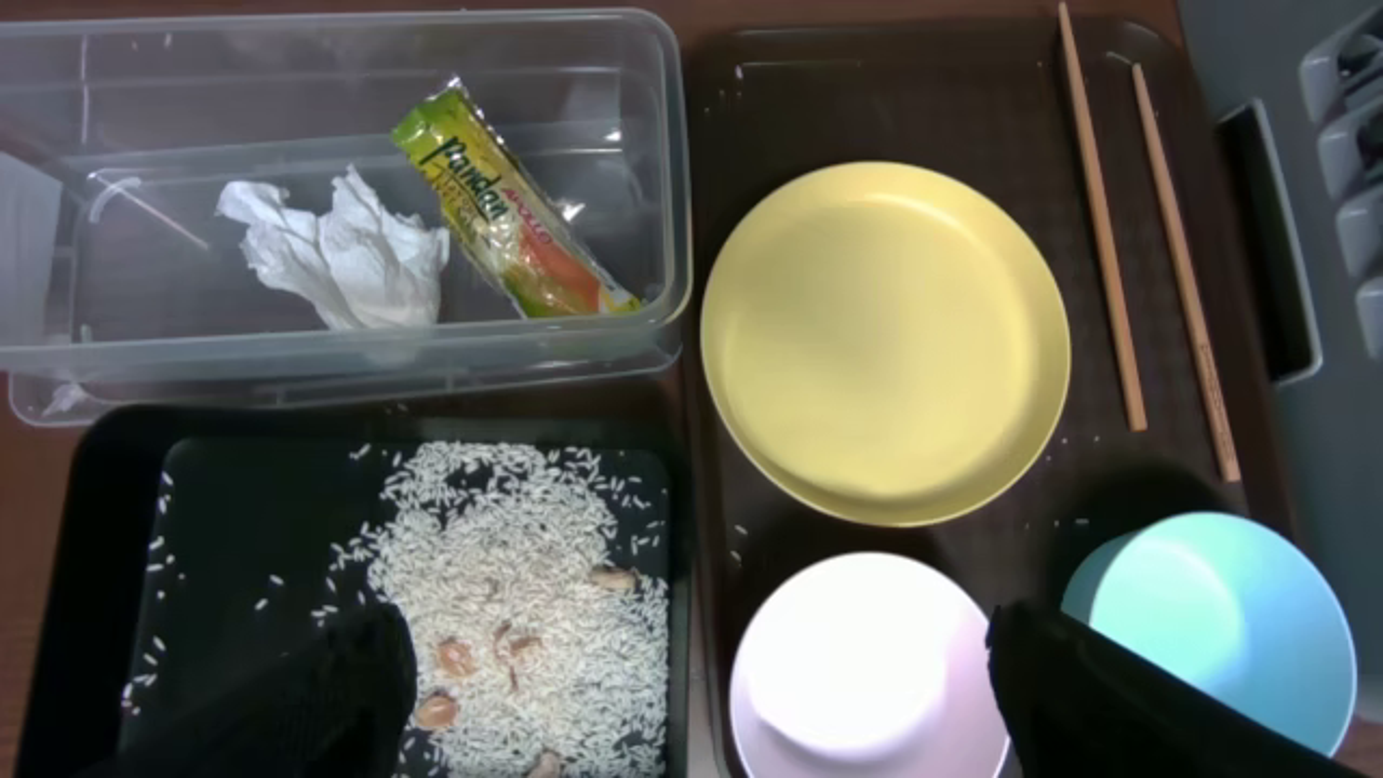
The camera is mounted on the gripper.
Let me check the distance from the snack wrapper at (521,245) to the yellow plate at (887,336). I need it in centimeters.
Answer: 18.9 centimeters
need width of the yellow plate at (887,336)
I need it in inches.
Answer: 7.2 inches
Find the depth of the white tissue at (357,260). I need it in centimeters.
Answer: 32.6 centimeters
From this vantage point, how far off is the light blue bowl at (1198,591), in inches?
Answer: 13.5 inches
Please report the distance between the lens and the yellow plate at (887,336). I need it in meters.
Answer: 0.363 meters
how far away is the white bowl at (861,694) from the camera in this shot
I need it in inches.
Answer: 12.8 inches
